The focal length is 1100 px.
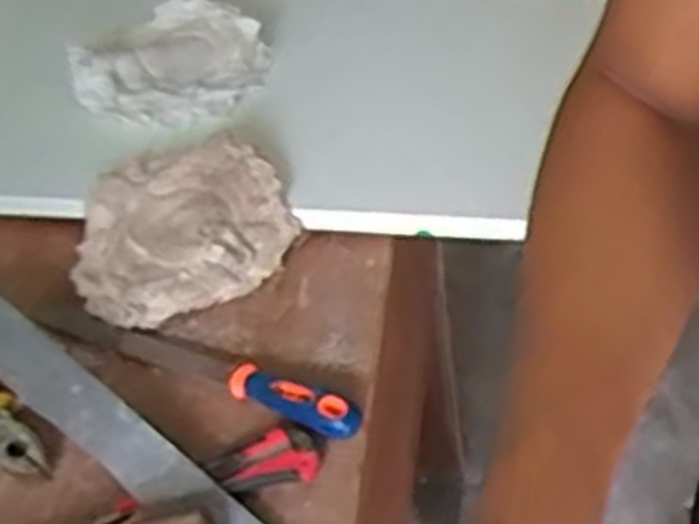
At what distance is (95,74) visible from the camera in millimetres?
1013

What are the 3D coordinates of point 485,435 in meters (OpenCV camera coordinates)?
(0.202, 0.257, 1.613)

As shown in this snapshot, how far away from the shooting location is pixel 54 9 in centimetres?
115.7

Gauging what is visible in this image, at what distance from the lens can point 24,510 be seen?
0.79m

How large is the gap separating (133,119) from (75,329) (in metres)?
0.22

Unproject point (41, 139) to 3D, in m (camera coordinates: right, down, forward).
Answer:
(-0.305, -0.124, 1.165)

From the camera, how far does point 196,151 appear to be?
3.054ft

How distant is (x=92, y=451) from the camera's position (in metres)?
0.78

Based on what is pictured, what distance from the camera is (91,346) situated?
0.86 metres

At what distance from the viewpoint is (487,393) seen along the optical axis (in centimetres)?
165.4

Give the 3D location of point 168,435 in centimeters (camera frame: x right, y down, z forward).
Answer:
(-12.3, 12.1, 78.9)

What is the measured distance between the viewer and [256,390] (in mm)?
812

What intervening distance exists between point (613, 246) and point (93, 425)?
476 millimetres

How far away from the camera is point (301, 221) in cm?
90.7
